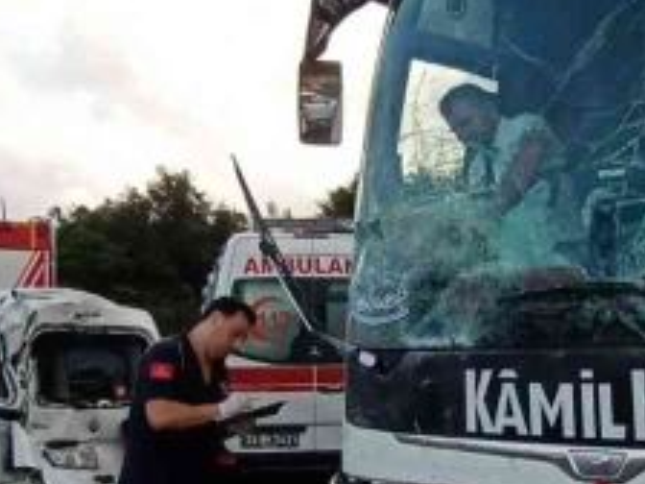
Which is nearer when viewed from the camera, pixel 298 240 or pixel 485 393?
pixel 485 393

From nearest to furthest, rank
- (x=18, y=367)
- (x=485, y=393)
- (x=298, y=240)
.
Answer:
(x=485, y=393) → (x=18, y=367) → (x=298, y=240)

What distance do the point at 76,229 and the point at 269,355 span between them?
1039 inches

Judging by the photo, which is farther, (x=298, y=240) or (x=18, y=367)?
(x=298, y=240)

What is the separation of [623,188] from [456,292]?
0.63 m

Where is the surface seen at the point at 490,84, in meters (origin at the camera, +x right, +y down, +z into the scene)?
(0.52, -0.48, 3.82)

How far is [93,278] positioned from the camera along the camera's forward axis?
108 feet

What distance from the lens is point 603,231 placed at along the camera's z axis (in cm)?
339

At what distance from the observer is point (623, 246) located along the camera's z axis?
3.33 metres

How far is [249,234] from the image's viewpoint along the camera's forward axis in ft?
34.1

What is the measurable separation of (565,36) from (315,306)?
265 inches

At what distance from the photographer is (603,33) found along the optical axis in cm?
357

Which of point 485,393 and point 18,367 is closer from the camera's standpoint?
point 485,393

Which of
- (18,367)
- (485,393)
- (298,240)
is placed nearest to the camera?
(485,393)

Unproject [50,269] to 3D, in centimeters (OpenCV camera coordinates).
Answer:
(-318, 34, 1517)

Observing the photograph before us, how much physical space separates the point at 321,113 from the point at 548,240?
1.39 meters

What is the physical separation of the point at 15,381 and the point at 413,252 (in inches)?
124

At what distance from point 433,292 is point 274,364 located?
6.27 m

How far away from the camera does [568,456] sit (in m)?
3.31

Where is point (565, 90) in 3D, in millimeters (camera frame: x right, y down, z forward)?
(704, -434, 3596)

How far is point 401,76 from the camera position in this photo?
4133mm

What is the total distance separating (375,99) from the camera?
4.23 metres

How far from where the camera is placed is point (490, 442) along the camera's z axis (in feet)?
11.5
